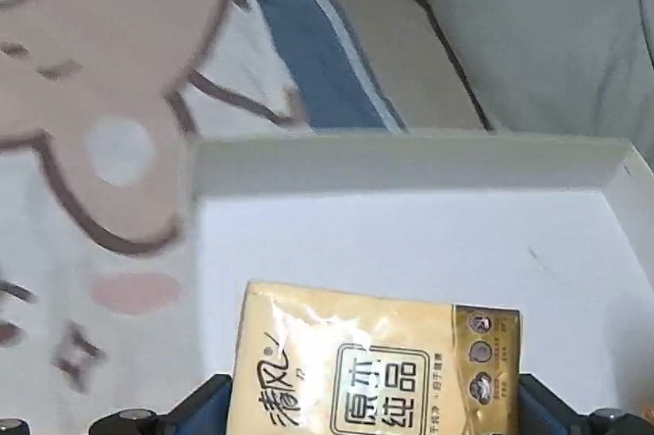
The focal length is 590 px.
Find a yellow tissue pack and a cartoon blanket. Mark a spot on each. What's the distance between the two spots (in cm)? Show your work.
Yellow tissue pack: pixel (359, 398), depth ≈ 12.5 cm
Cartoon blanket: pixel (46, 93), depth ≈ 37.1 cm
Gap across the image ≈ 27.4 cm
Depth gap = 37.1 − 12.5 = 24.6 cm
Total distance = √(gap across the image² + depth gap²) = √(27.4² + 24.6²) = 36.8 cm
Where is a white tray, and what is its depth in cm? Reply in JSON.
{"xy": [557, 230], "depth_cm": 40.4}
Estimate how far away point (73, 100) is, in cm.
37.4
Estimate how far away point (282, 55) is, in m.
0.450
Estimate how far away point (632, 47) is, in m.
0.442
